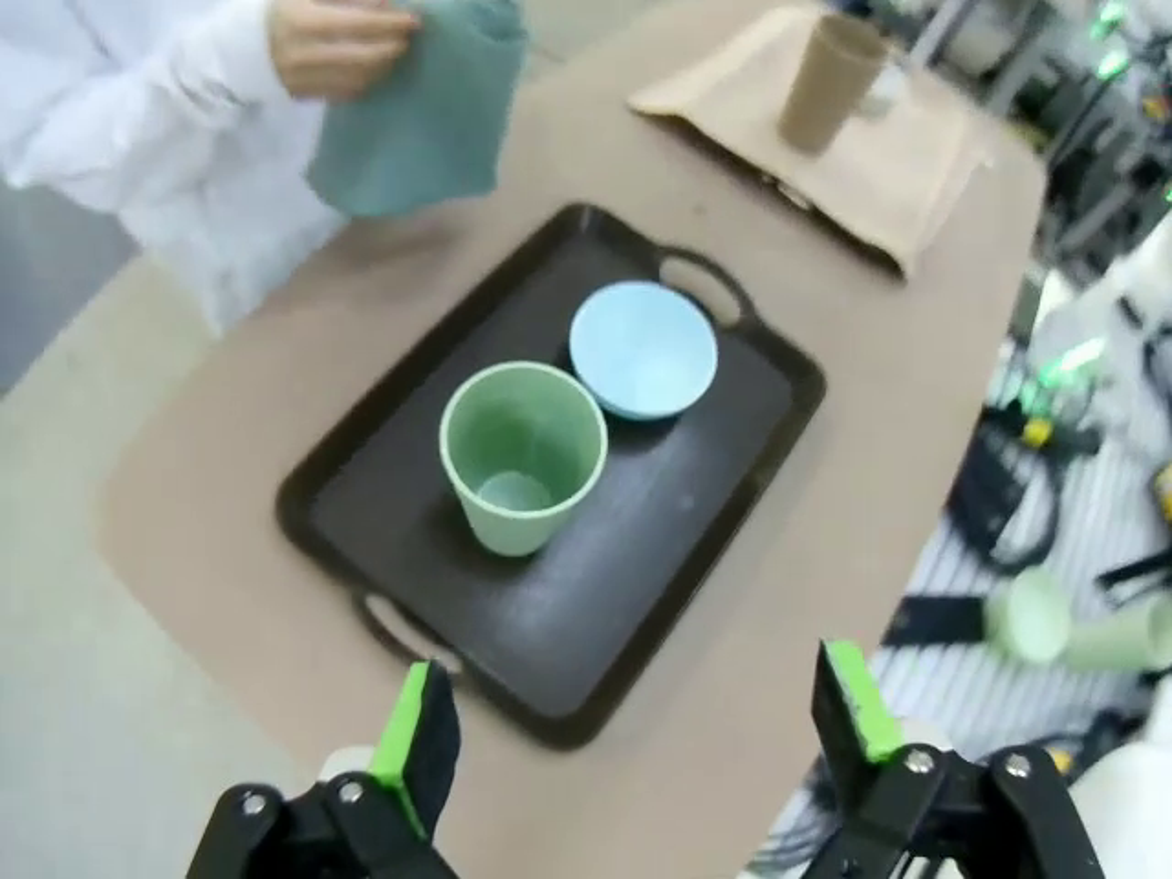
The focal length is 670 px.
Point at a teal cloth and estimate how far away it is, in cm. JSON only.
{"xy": [416, 145], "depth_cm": 44.3}
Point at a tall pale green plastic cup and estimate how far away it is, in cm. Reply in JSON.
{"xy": [522, 429], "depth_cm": 42.5}
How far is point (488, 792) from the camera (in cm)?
42.6
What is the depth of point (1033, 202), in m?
0.77
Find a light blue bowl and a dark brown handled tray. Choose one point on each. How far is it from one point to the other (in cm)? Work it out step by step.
Light blue bowl: pixel (641, 339), depth ~ 50.6 cm
Dark brown handled tray: pixel (555, 630), depth ~ 47.1 cm
Difference across the image ~ 22.5 cm
Depth difference = 50.6 - 47.1 = 3.5 cm
Straight-line distance = sqrt(difference across the image**2 + depth difference**2) = sqrt(22.5**2 + 3.5**2) = 22.8 cm
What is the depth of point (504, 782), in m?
0.43
